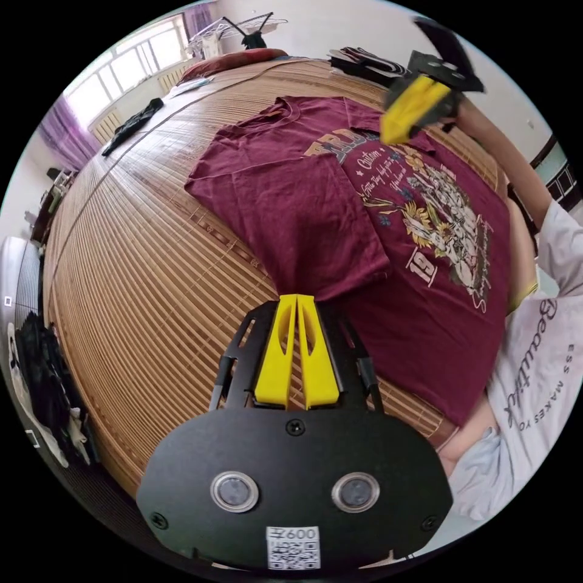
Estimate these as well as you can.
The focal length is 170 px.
Input: I'd like the distance from the camera to the spot at <302, 184>. Give it in millimetres. Return JSON.
Output: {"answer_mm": 279}
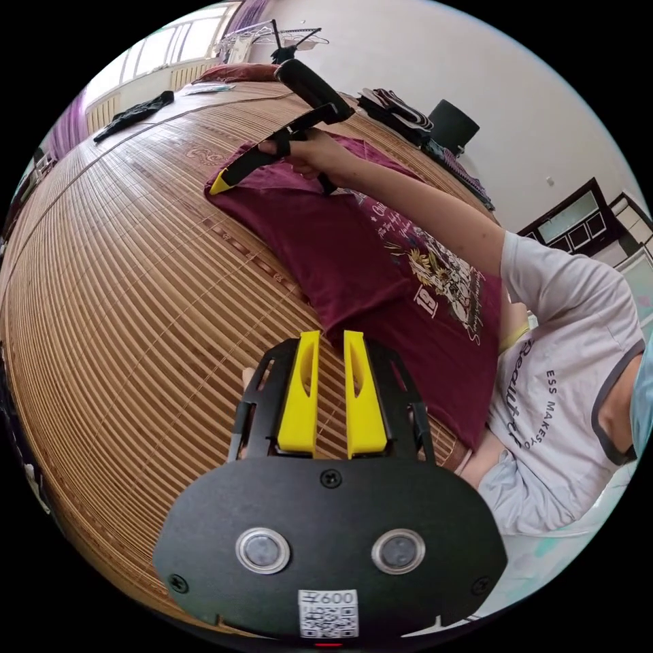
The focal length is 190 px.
Input: I'd like the distance from the camera to the spot at <462, 354>. Give it in millimetres. Return JSON.
Output: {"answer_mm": 383}
